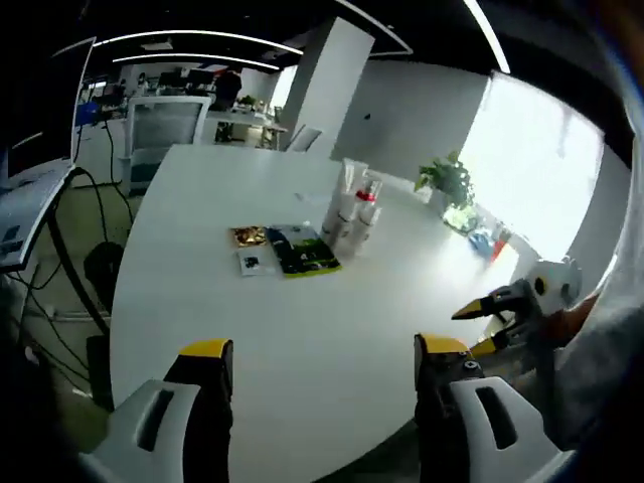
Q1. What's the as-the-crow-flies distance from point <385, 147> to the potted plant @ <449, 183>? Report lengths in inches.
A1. approximately 85.7 in

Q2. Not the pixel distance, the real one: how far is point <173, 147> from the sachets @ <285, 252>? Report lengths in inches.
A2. approximately 32.3 in

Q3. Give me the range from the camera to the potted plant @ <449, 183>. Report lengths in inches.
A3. approximately 41.0 in

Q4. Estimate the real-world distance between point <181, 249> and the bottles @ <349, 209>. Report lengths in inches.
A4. approximately 12.3 in

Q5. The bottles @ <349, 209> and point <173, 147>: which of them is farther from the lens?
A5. point <173, 147>

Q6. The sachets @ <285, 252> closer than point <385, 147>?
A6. yes

